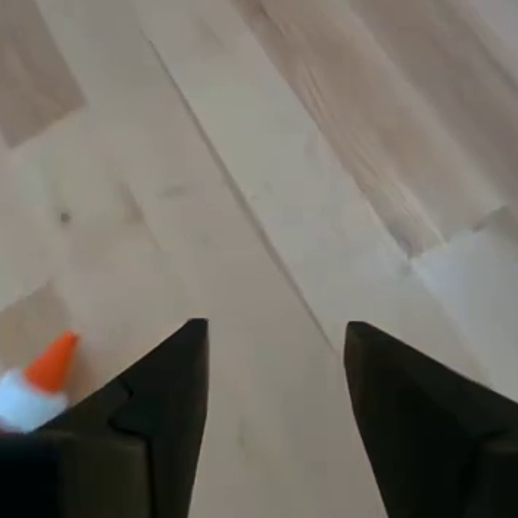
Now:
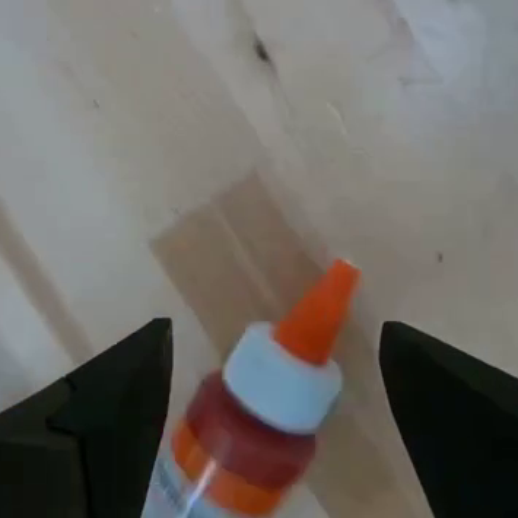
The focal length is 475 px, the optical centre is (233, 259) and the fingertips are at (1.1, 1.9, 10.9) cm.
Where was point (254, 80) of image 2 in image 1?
[58, 233]
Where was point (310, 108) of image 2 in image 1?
[84, 249]
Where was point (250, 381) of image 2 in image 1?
[6, 405]
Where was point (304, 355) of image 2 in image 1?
[44, 387]
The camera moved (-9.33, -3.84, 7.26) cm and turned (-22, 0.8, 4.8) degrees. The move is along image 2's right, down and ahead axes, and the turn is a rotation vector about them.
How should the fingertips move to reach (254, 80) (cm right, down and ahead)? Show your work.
Match in image 1: (58, 233)
Lens distortion: small
Corrected for the turn = (58, 233) rotated by (22, -0.8, -4.8) degrees = (23, 53)
Shift in x = 23 - 254 = -231 px
Pixels from centre = 23 - 233 = -210 px
Depth = (focal length * move right - pixels from centre * move ahead) / shift = (475 * (-9.33) - (-210) * 7.26) / (-231) = (-4431.75 - (-1524.6)) / (-231) = -2907.15 / (-231) = 12.6 cm
Right of the camera = (x - centre x) * depth / focal length = (254 - 233) * 12.6 / 475 = 0.6 cm
Down from the camera = (y - centre y) * depth / focal length = (80 - 259) * 12.6 / 475 = -4.7 cm
Offset = (right, down, depth) - fingertips = (0.6, -4.7, 12.6) - (1.1, 1.9, 10.9) = (-0.5, -6.6, 1.7) cm
Is that point where the fingertips would close? no
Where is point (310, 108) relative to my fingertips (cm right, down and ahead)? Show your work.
Match in image 1: (84, 249)
Lens distortion: small
Corrected for the turn = (84, 249) rotated by (22, -0.8, -4.8) degrees = (56, 70)
Shift in x = 56 - 310 = -254 px
Pixels from centre = 56 - 233 = -177 px
Depth = (focal length * move right - pixels from centre * move ahead) / shift = (475 * (-9.33) - (-177) * 7.26) / (-254) = (-4431.75 - (-1285.02)) / (-254) = -3146.73 / (-254) = 12.4 cm
Right of the camera = (x - centre x) * depth / focal length = (310 - 233) * 12.4 / 475 = 2.0 cm
Down from the camera = (y - centre y) * depth / focal length = (108 - 259) * 12.4 / 475 = -3.9 cm
Offset = (right, down, depth) - fingertips = (2.0, -3.9, 12.4) - (1.1, 1.9, 10.9) = (0.9, -5.8, 1.5) cm
Is that point where the fingertips would close? no
